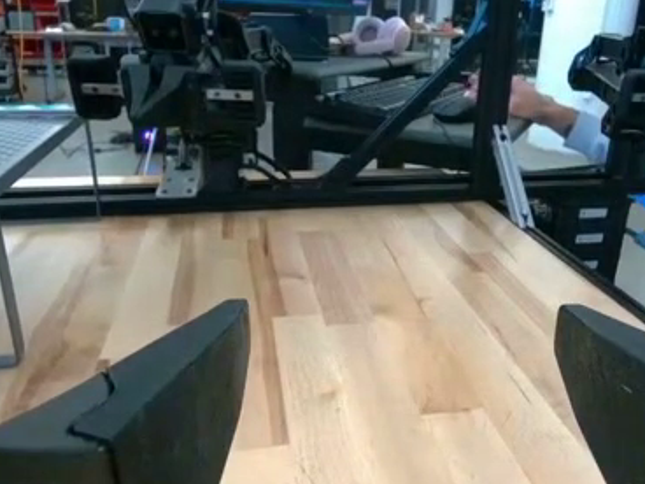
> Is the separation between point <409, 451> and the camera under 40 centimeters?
Yes.
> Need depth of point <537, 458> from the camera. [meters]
0.282
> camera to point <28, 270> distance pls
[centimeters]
43.1
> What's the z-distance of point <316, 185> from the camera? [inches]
23.5
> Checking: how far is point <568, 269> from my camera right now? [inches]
17.5
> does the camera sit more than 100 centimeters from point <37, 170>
No.
